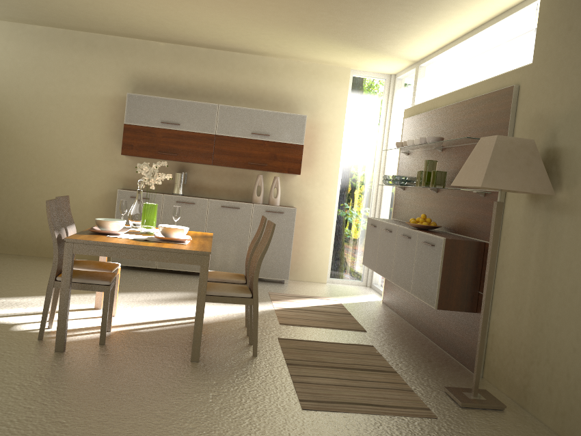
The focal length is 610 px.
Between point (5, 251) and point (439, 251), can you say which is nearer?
point (439, 251)

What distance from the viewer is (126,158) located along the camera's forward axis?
802 cm

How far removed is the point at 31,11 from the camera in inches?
279

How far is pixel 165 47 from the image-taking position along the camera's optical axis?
7.98 metres

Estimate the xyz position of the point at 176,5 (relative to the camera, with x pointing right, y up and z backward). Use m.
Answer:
(-1.16, 2.16, -6.13)

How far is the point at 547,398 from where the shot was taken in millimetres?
3812

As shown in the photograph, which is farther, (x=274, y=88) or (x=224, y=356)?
(x=274, y=88)

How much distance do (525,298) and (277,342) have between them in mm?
2001

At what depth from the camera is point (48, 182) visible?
7922 millimetres

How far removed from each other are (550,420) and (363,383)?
120 cm

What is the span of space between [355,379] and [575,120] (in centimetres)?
226

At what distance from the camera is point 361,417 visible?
11.8ft

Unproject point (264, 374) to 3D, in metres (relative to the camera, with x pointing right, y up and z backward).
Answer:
(-0.18, -1.08, -4.20)

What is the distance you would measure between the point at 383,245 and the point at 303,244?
2132mm

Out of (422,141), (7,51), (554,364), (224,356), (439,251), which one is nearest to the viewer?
(554,364)

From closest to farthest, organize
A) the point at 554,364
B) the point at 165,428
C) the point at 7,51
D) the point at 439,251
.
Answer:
the point at 165,428
the point at 554,364
the point at 439,251
the point at 7,51

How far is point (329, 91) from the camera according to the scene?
8.27 metres

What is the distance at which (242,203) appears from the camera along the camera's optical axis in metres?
7.90

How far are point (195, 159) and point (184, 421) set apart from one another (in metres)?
4.94

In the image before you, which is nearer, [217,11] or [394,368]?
[394,368]

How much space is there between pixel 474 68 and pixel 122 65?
4554 millimetres

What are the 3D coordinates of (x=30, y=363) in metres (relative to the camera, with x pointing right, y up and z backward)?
(-1.66, -0.93, -3.88)

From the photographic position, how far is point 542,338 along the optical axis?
12.9 feet
